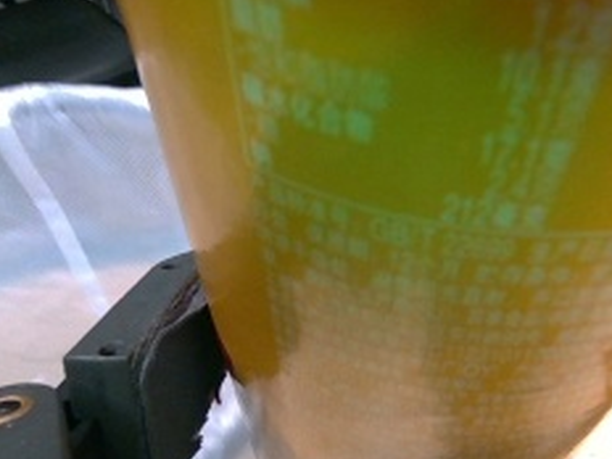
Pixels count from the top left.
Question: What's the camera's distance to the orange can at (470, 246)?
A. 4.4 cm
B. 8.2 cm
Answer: A

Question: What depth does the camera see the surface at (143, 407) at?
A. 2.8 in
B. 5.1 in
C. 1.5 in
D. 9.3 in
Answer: A

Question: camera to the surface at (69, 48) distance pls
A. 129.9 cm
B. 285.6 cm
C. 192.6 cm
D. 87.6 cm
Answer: A

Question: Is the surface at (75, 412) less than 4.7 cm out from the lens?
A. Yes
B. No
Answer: B

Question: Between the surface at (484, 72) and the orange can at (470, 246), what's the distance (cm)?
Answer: 1.4 cm

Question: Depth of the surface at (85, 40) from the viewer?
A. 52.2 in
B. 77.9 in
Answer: A

